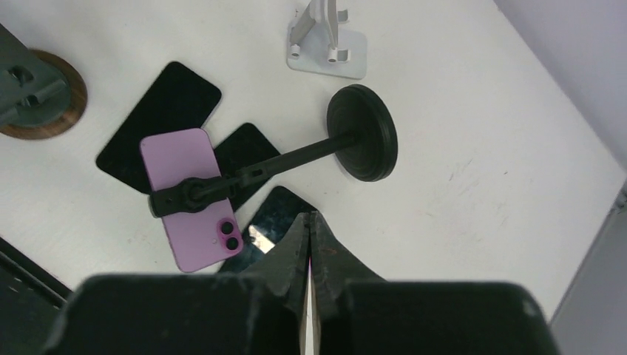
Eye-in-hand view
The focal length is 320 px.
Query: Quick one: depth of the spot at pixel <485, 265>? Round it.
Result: 0.48 meters.
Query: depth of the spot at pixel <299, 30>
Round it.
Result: 0.37 meters.
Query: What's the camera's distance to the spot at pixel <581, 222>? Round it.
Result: 0.54 meters.
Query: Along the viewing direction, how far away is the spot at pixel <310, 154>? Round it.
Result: 0.34 meters.
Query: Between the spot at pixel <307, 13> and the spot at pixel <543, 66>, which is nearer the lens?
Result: The spot at pixel <307, 13>.
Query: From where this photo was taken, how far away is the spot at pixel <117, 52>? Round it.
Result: 0.35 meters.
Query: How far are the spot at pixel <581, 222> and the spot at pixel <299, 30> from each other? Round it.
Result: 0.57 meters.
